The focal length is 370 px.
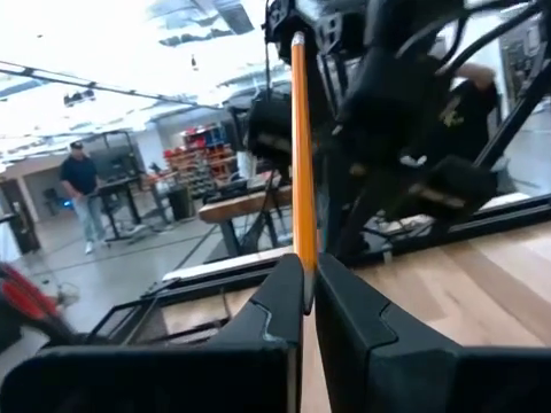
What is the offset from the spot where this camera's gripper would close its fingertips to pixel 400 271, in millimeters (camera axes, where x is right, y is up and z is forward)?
(169, -74, 426)

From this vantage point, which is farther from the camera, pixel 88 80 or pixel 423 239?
pixel 88 80

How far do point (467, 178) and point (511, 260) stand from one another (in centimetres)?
28.8

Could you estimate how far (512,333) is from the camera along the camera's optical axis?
345mm

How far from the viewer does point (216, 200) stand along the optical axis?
5.654ft

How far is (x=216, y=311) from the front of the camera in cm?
56.5

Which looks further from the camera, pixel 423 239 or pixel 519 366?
pixel 423 239

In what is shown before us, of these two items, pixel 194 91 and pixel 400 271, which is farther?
pixel 194 91

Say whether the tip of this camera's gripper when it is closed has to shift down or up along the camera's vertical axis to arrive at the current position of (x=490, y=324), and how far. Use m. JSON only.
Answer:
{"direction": "down", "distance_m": 0.099}

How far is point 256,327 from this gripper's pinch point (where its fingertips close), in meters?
0.048

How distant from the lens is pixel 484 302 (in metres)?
0.404

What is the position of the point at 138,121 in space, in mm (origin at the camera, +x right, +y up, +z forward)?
(-1715, 1071, 4683)

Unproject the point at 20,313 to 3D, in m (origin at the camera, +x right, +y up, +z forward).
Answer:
(-0.192, -0.081, 0.281)

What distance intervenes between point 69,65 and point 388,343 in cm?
500.4

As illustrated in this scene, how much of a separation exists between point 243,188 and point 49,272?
324.4cm

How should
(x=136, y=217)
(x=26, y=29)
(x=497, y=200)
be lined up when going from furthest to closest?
(x=136, y=217)
(x=26, y=29)
(x=497, y=200)

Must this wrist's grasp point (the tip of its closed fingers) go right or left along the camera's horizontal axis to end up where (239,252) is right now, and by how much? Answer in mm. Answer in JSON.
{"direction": "left", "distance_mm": 175}

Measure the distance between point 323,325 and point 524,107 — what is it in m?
0.592

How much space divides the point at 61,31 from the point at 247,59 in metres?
2.045

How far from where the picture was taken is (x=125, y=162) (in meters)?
4.721

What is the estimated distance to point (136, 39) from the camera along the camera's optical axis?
440.6 cm

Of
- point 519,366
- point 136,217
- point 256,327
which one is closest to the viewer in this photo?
point 519,366

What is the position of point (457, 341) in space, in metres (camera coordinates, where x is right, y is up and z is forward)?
(0.177, -0.131, 0.355)

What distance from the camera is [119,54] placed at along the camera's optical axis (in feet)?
14.527

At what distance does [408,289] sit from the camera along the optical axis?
1.567 ft

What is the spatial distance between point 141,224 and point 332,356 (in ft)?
17.004

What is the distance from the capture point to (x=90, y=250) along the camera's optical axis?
468.2 cm
